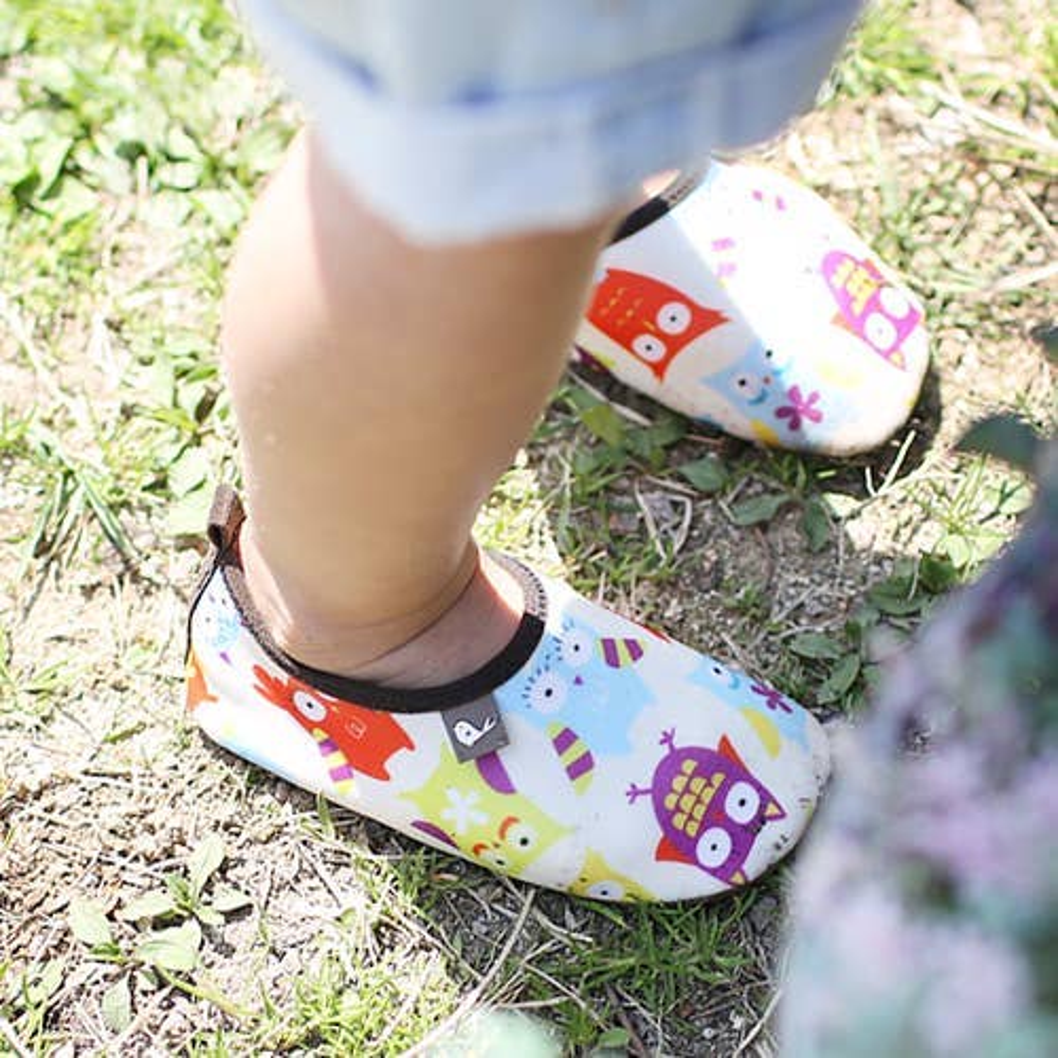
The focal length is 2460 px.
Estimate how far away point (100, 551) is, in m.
0.60
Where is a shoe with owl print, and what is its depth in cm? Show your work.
Location: (530, 741)
Opposite edges: (193, 665), (815, 805)
Size in the image = √((815 − 193)² + (805 − 665)²) = 638 px
Physical size ≈ 14.0 cm
Depth = focal length × physical size / size in the image = 2460 × 14.0 / 638 = 54.0 cm
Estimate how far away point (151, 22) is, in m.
0.68
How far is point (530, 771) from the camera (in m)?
0.54
